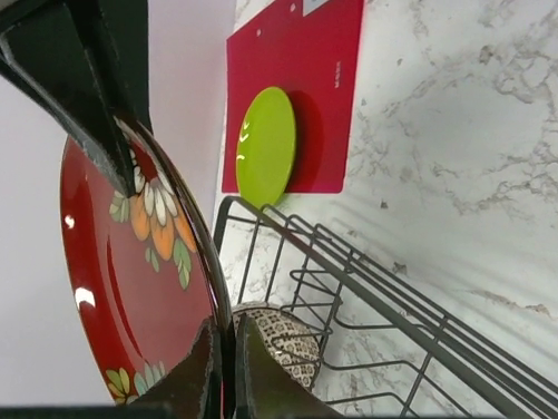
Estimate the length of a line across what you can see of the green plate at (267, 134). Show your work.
True size ≈ 14.4 cm
Edges: (256, 206), (276, 87)
Size in pixels = √((276 − 256)² + (206 − 87)²) = 121 px
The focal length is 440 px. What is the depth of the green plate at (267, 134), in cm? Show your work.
Depth = focal length × true size ÷ size in pixels = 440 × 14.4 ÷ 121 = 52.4 cm
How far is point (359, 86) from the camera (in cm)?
40.5
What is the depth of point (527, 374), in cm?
25.9
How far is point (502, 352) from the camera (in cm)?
27.3
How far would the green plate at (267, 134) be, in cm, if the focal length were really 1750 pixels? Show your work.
Depth = focal length × true size ÷ size in pixels = 1750 × 14.4 ÷ 121 = 208.3 cm
